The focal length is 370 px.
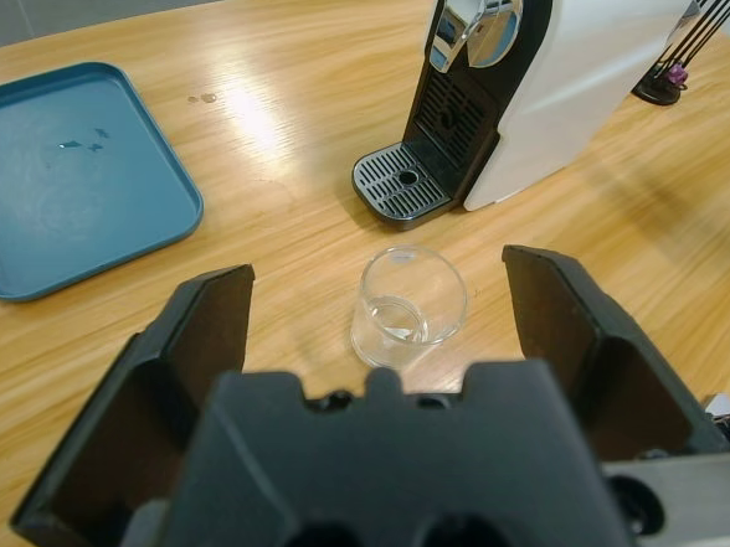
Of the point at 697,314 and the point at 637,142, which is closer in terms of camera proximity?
the point at 697,314

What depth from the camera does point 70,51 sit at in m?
0.41

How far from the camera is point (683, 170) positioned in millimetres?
480

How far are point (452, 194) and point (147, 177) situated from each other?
10.99 inches

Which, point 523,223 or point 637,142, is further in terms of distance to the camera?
point 637,142

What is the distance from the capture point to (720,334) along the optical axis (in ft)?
1.19

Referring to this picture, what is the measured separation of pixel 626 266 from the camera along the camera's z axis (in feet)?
1.26

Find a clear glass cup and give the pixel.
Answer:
(407, 306)

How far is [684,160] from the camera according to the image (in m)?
0.49

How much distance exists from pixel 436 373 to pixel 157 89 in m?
0.40

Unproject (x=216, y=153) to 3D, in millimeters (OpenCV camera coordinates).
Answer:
(-145, -117, 371)

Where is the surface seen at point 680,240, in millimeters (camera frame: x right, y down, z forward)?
(364, -39, 417)

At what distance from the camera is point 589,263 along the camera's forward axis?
378mm

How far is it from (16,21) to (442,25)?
2125 millimetres

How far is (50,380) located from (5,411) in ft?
0.10

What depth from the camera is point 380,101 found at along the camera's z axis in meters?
0.45

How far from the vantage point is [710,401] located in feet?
1.03

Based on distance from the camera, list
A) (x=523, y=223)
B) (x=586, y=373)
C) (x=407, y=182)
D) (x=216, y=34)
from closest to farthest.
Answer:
(x=586, y=373), (x=407, y=182), (x=523, y=223), (x=216, y=34)
